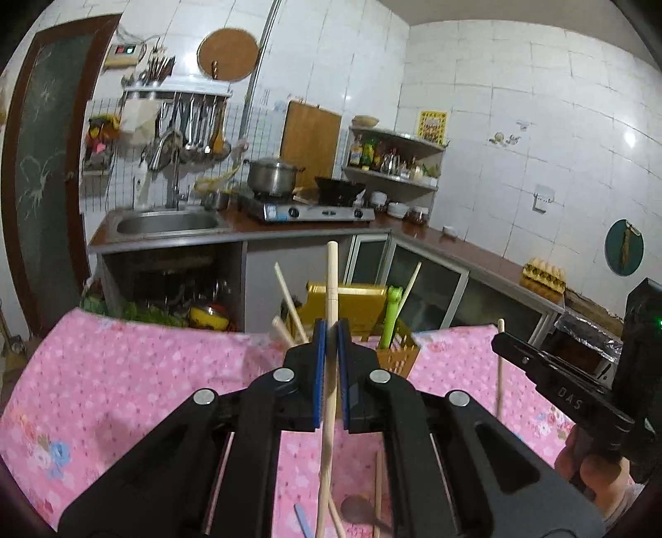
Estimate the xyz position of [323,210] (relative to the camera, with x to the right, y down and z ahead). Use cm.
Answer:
(-3.6, -26.6, 125.2)

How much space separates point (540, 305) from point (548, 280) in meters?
0.312

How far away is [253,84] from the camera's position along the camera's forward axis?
1170mm

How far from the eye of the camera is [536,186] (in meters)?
1.238

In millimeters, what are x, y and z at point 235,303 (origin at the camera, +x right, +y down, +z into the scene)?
(-446, 184, 1131)

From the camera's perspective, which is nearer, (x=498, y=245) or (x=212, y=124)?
(x=212, y=124)

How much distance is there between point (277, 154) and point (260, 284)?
2.815 feet

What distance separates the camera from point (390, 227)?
5.091 feet

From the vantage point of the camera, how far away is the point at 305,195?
5.074ft

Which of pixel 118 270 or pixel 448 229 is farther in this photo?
pixel 448 229

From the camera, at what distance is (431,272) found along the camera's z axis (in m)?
1.375

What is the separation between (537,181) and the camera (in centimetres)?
122.2

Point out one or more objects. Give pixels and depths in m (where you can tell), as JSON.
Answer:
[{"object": "sink", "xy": [165, 223], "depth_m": 0.912}, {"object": "green utensil", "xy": [391, 314], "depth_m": 0.329}, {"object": "pale wooden chopstick", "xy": [332, 281], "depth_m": 0.143}, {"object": "gas stove", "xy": [314, 211], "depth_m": 1.217}, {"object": "pink floral cloth", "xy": [124, 393]}, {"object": "yellow slotted utensil holder", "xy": [397, 356], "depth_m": 0.273}]

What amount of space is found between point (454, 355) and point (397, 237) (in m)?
1.102

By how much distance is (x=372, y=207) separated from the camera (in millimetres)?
2000

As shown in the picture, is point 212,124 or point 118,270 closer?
point 118,270

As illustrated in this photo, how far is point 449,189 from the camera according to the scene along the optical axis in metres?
1.762

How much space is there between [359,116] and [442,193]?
0.871m
